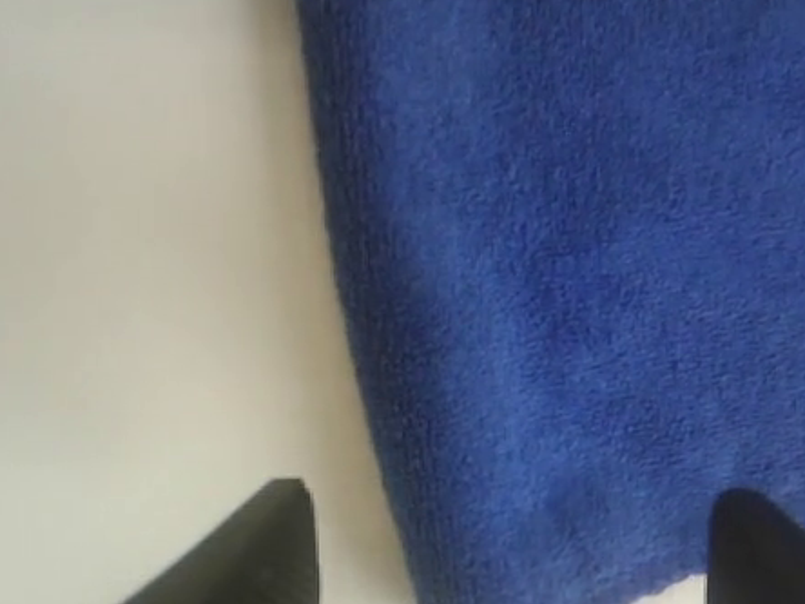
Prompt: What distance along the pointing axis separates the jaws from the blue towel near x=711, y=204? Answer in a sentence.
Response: The along-axis distance from the fingertips to the blue towel near x=711, y=204 works out to 2.6 in.

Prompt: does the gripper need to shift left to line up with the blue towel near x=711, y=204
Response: No

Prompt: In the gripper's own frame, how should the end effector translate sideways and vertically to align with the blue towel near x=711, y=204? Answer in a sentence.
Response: To line the gripper up with the blue towel near x=711, y=204 in its own frame, it should move 1.5 in to the right and 1.3 in up.

